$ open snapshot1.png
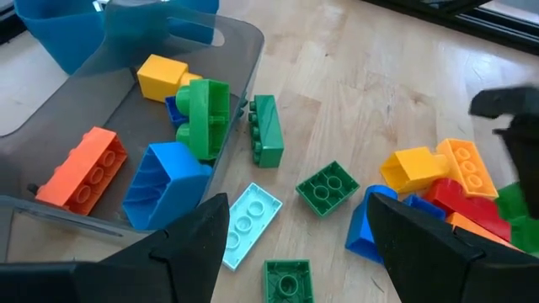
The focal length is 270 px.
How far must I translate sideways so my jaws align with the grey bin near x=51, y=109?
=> 17.2 centimetres left
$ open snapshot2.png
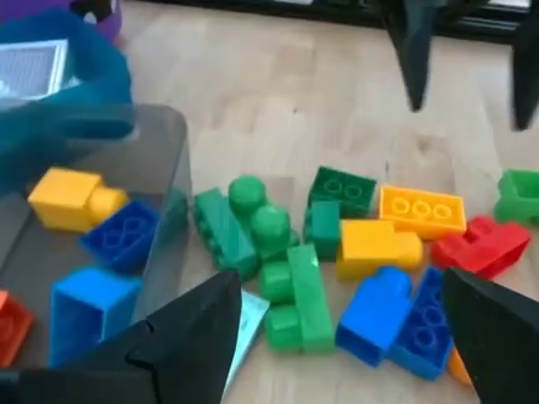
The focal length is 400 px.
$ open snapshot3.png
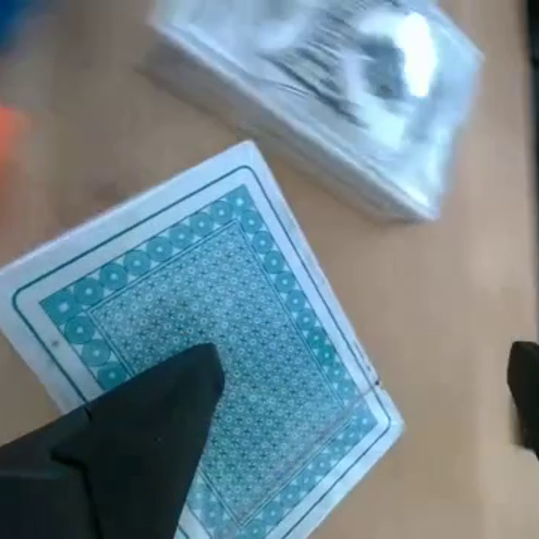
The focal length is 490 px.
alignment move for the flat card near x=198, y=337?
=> 3.4 centimetres left, then 0.8 centimetres up
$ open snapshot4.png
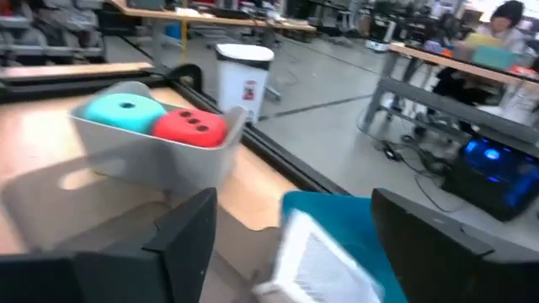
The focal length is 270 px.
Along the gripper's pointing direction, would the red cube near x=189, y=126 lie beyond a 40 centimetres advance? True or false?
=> false
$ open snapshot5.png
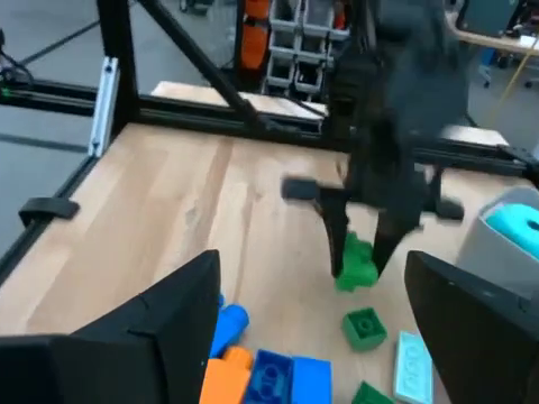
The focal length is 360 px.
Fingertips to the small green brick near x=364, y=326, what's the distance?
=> about 27.9 centimetres
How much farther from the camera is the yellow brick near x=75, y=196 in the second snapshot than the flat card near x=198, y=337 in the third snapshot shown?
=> 16.9 centimetres
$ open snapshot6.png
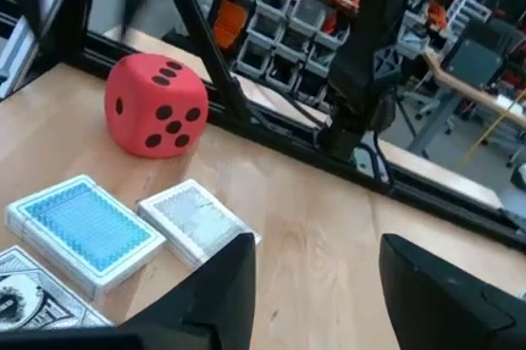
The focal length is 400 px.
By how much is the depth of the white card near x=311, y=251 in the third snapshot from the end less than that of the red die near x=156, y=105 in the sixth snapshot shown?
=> 12.7 centimetres
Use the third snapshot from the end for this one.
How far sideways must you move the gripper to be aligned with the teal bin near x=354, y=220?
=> 8.0 centimetres right
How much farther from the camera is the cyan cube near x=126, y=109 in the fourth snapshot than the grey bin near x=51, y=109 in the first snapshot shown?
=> 13.7 centimetres
